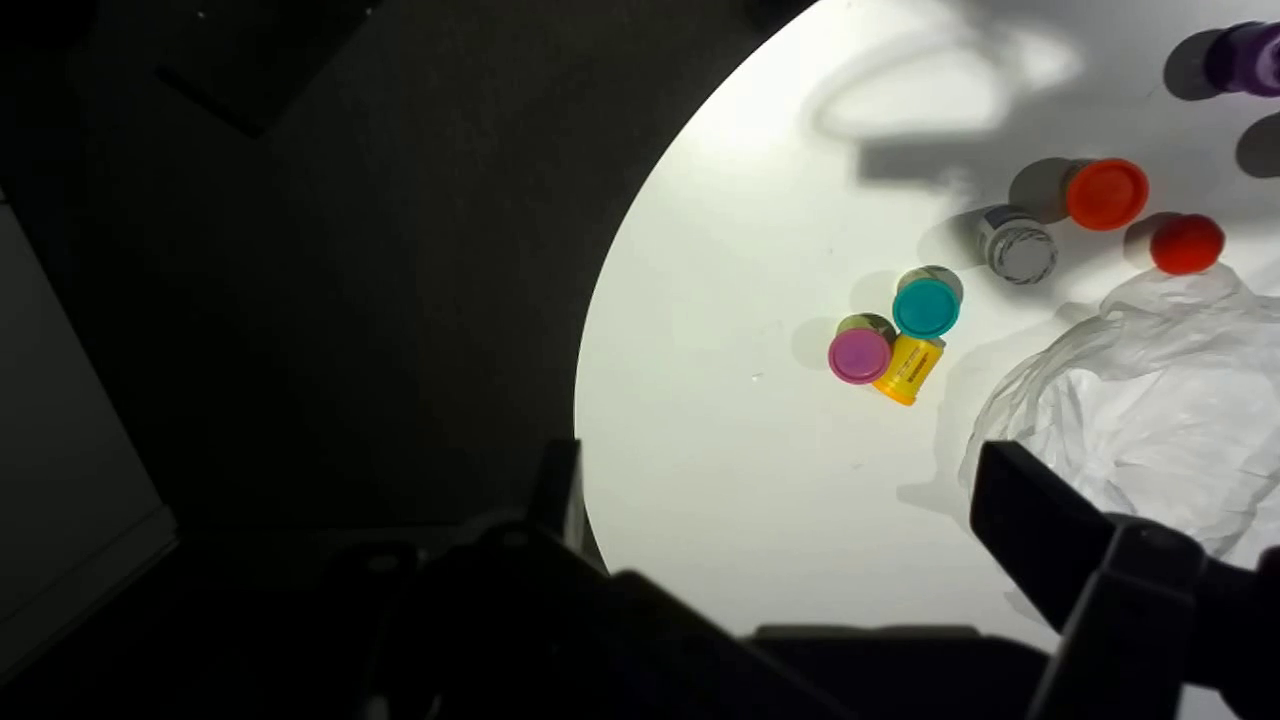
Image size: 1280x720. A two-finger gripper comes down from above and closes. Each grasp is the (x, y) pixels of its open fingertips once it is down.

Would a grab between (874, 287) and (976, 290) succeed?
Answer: Yes

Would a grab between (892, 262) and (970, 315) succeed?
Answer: Yes

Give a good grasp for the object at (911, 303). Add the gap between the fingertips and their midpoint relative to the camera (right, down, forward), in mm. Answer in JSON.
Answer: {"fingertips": [[873, 291], [967, 320]], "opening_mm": 81, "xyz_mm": [234, -50, 624]}

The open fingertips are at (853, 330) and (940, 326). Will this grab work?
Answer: No

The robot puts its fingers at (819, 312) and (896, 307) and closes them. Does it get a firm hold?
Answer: No

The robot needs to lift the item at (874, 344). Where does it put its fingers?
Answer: [[817, 345], [901, 343]]

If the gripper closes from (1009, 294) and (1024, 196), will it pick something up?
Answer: Yes

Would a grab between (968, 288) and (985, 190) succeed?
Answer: No

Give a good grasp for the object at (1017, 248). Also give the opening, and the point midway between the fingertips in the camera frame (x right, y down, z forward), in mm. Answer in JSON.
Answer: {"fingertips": [[972, 248], [1065, 245]], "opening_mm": 64, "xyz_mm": [285, -89, 559]}

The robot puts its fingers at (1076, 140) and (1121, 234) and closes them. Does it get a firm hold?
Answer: Yes

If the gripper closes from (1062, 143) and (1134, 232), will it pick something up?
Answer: Yes

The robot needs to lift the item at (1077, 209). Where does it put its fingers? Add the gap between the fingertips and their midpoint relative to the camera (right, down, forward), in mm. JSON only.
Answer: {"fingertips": [[1065, 229], [1146, 159]], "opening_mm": 69, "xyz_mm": [346, -127, 551]}

